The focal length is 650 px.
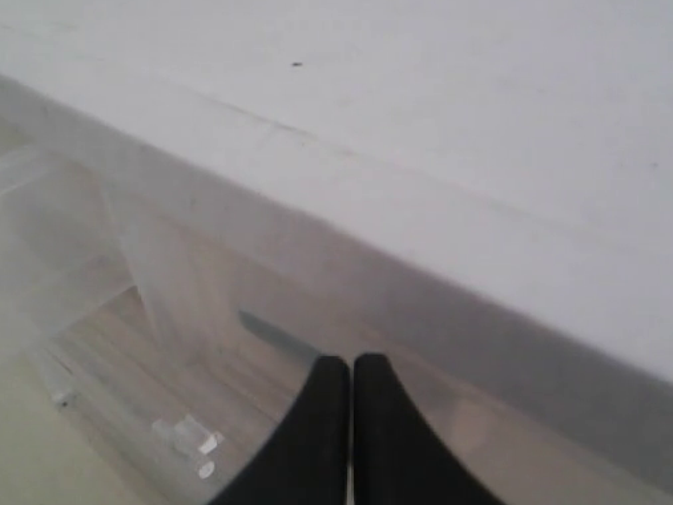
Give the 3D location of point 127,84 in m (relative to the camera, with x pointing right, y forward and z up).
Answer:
(-0.046, 0.144, 0.037)

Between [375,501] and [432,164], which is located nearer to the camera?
[375,501]

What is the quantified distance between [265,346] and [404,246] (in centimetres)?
9.1

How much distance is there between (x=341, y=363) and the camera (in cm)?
11.3

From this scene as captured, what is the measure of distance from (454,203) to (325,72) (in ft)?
0.229

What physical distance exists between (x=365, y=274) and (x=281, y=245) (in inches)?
0.71

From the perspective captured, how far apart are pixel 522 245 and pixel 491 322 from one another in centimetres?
1.2

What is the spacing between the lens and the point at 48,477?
35.2 cm

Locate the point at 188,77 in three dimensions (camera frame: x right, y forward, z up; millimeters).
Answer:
(-35, 157, 42)

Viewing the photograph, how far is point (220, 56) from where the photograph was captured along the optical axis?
6.54 inches

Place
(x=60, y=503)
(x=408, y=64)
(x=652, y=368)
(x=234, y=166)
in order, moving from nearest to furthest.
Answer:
(x=652, y=368) → (x=234, y=166) → (x=408, y=64) → (x=60, y=503)

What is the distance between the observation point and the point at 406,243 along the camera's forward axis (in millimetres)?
88

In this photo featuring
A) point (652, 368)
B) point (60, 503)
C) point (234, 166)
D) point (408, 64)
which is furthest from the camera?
point (60, 503)

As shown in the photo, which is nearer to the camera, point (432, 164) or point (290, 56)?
point (432, 164)

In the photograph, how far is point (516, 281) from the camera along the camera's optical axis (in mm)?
80

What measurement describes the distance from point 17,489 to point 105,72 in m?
0.279

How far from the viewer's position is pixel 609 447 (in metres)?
0.077

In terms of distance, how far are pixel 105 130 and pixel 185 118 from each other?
0.054ft

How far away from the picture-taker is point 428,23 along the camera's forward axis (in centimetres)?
17.1

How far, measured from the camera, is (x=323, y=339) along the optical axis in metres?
0.144

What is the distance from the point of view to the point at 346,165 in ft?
0.348

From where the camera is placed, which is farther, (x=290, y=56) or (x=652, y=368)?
(x=290, y=56)

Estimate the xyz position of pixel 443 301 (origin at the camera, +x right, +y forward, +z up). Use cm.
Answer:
(1.4, 8.4, -0.6)
